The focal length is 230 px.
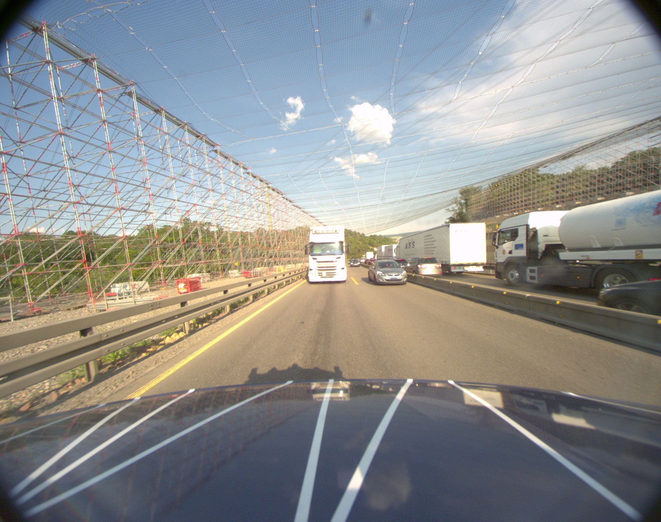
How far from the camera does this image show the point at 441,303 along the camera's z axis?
8206 mm

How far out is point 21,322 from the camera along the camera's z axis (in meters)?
10.6

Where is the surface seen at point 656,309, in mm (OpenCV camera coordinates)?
(5415, 761, 3867)

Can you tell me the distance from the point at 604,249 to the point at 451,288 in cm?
462

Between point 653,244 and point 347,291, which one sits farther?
point 347,291

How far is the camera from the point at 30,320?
1106 centimetres

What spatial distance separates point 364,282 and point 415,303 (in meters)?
8.30

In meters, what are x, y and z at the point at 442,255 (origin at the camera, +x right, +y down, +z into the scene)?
(8.69, -0.62, 18.25)

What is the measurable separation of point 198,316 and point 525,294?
11.5m

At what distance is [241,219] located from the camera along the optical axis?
36948mm

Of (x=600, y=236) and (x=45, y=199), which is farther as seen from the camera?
(x=45, y=199)

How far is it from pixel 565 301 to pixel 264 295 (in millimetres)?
11493

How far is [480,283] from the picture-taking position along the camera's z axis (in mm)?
13433

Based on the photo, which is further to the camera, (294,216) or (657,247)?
(294,216)

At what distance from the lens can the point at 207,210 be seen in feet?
96.6

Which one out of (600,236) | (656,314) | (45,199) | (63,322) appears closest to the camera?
(656,314)

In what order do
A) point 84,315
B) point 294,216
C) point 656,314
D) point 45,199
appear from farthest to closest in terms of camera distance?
point 294,216 → point 45,199 → point 84,315 → point 656,314

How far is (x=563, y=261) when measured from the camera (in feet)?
28.4

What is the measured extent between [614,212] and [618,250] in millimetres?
1192

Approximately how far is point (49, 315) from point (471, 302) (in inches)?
780

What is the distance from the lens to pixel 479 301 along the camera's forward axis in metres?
7.55

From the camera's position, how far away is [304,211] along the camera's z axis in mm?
68981

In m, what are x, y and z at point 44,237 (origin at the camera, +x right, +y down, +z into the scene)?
(-15.50, -1.40, 12.52)
